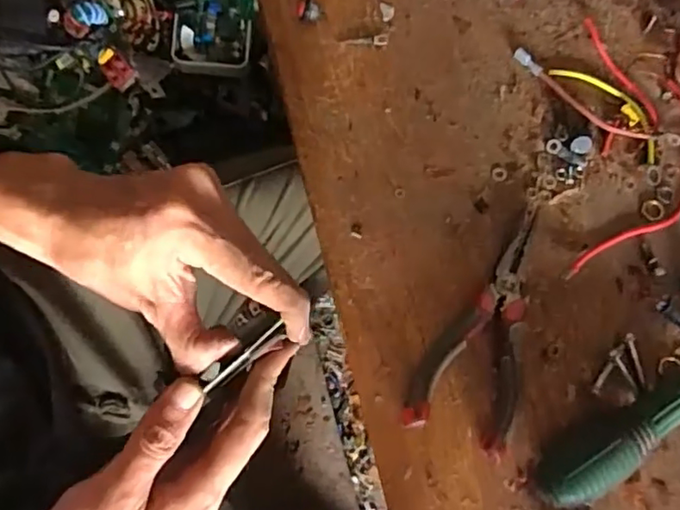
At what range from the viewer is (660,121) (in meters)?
0.393

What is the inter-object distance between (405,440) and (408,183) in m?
0.162

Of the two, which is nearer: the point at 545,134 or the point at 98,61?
the point at 545,134

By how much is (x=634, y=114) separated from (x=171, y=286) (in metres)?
0.327

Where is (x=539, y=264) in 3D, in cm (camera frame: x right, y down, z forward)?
(12.7, 0.6, 36.2)

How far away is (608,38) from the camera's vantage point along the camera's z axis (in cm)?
42.0

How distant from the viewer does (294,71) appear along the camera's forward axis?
1.334 feet

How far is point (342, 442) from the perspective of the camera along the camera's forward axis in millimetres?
1009

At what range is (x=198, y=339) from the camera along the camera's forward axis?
0.284 metres

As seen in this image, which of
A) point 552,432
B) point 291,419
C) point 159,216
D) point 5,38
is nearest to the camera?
point 159,216

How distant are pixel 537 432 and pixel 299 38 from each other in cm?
30.9

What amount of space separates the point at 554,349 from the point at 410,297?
3.63 inches

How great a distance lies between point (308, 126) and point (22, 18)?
0.434 metres

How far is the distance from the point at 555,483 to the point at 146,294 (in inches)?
9.13

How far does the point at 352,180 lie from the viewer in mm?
382

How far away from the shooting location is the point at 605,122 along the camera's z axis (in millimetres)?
389

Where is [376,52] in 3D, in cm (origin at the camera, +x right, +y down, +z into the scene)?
(2.6, -14.4, 41.1)

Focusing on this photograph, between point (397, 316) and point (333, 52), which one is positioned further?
point (333, 52)

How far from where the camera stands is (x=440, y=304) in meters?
0.353

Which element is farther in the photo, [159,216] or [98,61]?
[98,61]

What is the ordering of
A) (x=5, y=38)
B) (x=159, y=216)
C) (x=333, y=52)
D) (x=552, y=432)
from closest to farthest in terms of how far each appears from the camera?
(x=159, y=216)
(x=552, y=432)
(x=333, y=52)
(x=5, y=38)

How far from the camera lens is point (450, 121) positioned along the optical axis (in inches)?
15.51

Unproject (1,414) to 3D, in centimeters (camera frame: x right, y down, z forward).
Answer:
(-24.4, 11.5, 42.1)
